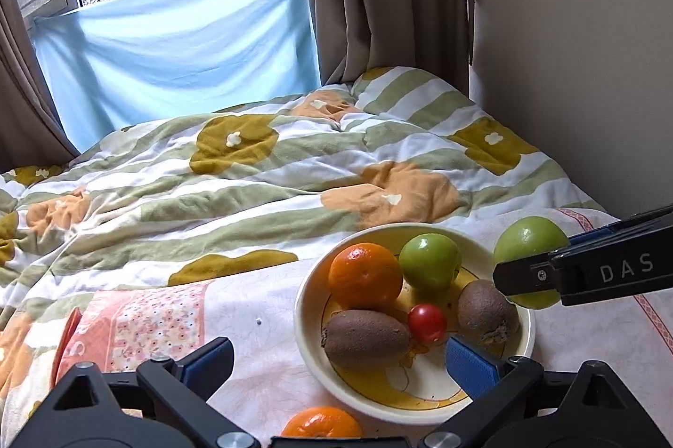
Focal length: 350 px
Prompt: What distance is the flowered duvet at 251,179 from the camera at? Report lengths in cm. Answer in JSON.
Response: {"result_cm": 80.0}

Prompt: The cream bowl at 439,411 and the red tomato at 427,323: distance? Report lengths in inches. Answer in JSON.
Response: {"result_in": 2.9}

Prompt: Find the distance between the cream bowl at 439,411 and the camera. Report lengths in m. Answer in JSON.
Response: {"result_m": 0.223}

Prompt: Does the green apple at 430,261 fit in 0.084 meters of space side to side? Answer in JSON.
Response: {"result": true}

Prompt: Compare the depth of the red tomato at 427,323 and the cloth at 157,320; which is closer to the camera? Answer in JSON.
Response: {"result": "red tomato"}

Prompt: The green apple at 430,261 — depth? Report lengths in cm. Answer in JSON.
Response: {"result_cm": 29.1}

